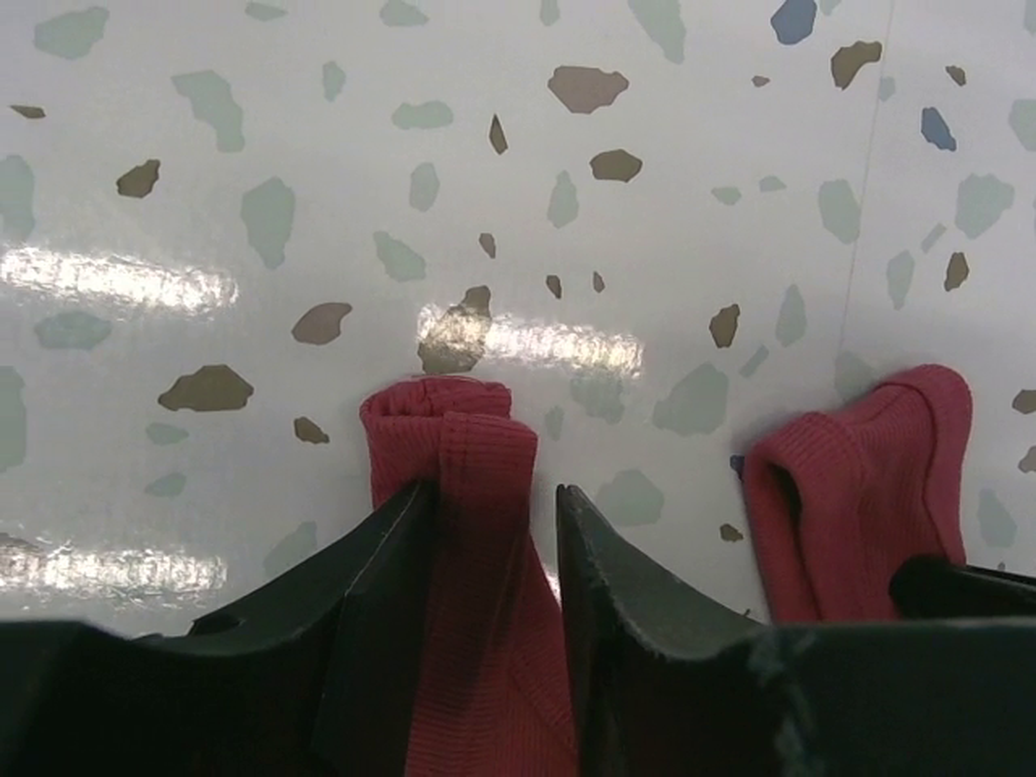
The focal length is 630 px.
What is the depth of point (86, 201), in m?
0.133
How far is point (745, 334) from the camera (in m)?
0.175
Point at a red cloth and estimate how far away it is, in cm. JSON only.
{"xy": [871, 468], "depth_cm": 16.7}
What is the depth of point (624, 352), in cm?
16.6
